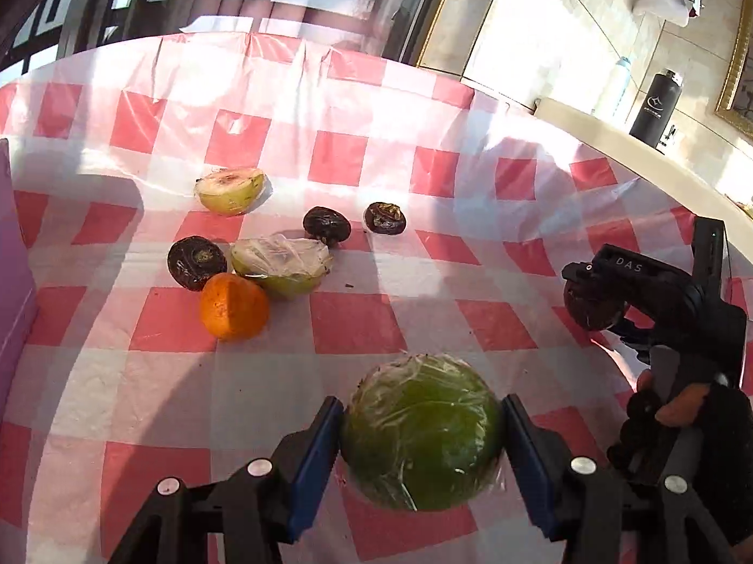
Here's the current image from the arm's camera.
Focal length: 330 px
**Question:** Tell me the distance from the viewpoint to the black bottle @ (657, 109).
**Answer:** Around 424 mm.

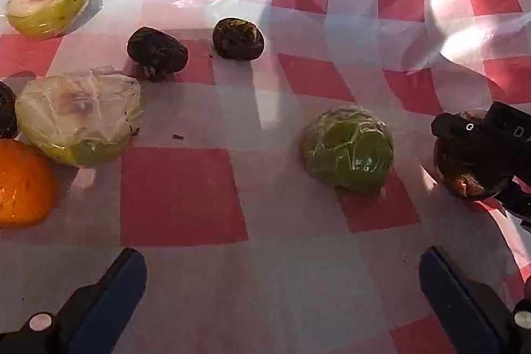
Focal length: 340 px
**Question:** Tell me the distance from the viewpoint to the cut half fruit @ (48, 7).
**Answer:** Around 160 mm.

